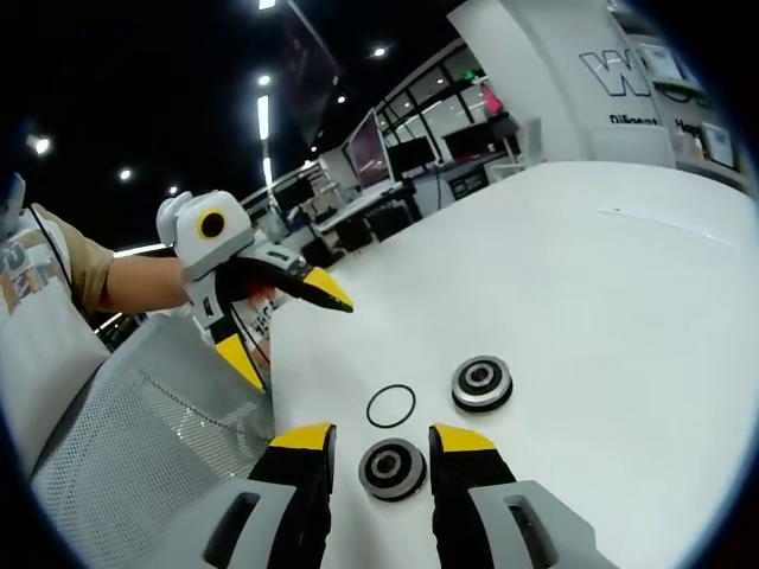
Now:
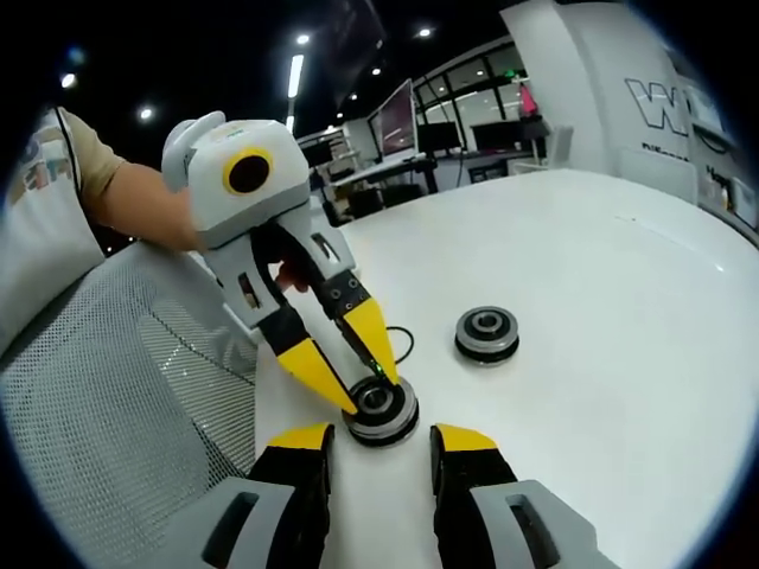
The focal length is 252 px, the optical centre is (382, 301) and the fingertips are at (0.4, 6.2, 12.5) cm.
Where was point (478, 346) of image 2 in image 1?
[474, 401]
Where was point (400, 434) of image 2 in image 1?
[411, 490]
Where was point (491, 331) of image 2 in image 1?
[484, 384]
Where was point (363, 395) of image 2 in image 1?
[375, 461]
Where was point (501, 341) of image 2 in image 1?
[495, 392]
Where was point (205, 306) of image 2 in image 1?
[216, 377]
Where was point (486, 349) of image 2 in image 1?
[482, 402]
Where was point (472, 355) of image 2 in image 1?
[469, 408]
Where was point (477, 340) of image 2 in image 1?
[472, 396]
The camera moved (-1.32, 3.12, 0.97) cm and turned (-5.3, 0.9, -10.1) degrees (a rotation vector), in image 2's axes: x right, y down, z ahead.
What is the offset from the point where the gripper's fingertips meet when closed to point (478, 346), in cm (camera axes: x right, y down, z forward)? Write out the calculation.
In image 1: (474, 401)
Lens distortion: too large to triangulate
Estimated depth ~ 14.1 cm
Right of the camera ~ 5.8 cm
Down from the camera ~ 2.7 cm
Offset = (right, down, depth) - fingertips = (5.8, 2.7, 14.1) - (0.4, 6.2, 12.5) = (5.4, -3.5, 1.6) cm
Between the fingers? no
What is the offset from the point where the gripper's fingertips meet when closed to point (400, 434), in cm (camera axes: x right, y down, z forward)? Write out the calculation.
In image 1: (411, 490)
Lens distortion: too large to triangulate
Estimated depth ~ 11.5 cm
Right of the camera ~ 0.9 cm
Down from the camera ~ 6.8 cm
Offset = (right, down, depth) - fingertips = (0.9, 6.8, 11.5) - (0.4, 6.2, 12.5) = (0.5, 0.6, -1.0) cm
Between the fingers? yes
